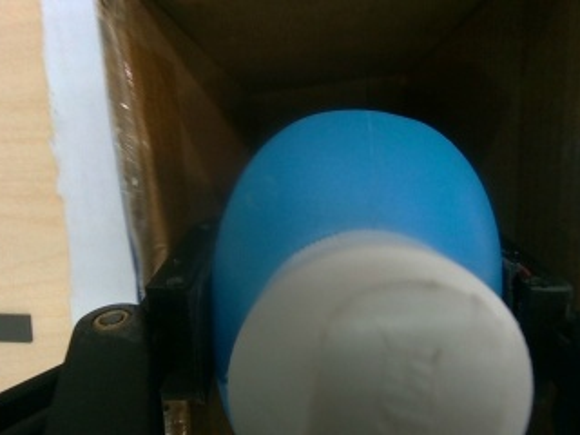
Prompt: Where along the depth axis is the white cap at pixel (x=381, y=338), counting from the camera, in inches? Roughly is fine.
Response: About 2 inches

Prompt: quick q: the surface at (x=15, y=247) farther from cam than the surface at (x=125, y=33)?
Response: Yes

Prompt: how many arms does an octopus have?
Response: eight

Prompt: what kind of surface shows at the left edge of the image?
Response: light wood-look surface

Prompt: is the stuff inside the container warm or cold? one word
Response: Unknown

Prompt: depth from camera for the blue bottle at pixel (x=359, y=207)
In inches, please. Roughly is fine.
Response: About 3 inches

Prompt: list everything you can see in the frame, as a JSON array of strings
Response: ["blue bottle with white cap", "cardboard box", "black gripper", "clear tape", "light wood surface"]

